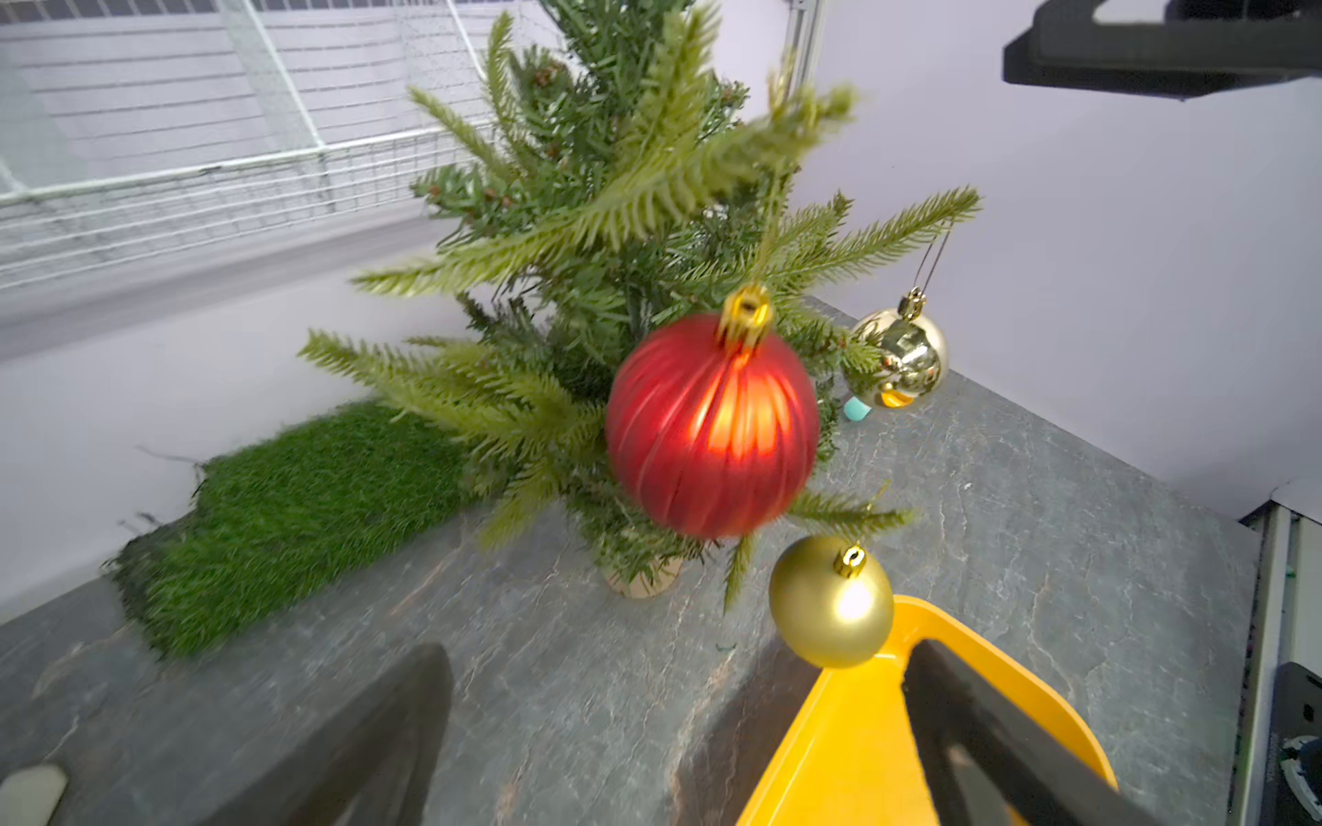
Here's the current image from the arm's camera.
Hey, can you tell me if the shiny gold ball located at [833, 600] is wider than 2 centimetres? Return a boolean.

true

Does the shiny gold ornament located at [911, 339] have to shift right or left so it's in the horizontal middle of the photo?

left

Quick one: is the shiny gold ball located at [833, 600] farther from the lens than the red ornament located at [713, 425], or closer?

farther

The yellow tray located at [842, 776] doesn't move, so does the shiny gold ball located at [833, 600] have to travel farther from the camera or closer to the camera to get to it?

farther

